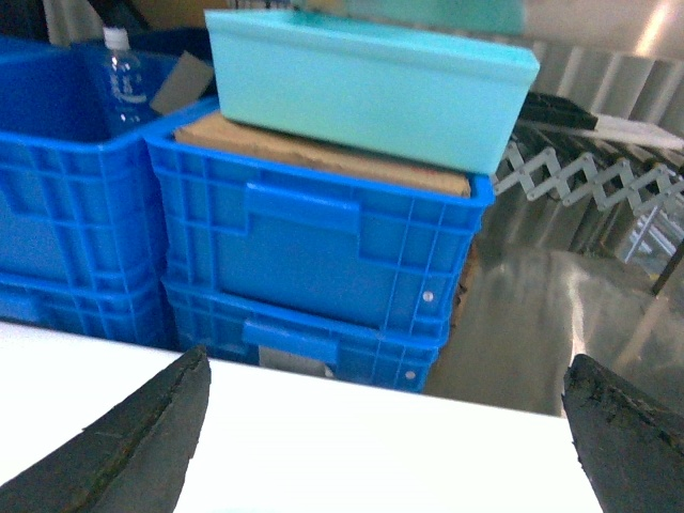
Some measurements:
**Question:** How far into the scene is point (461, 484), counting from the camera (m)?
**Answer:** 0.370 m

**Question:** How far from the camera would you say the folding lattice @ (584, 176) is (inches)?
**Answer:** 49.7 in

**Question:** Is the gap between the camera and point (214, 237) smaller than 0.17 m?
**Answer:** no

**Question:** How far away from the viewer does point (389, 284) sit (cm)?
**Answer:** 42.1 cm

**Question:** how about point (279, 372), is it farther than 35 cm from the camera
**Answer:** yes

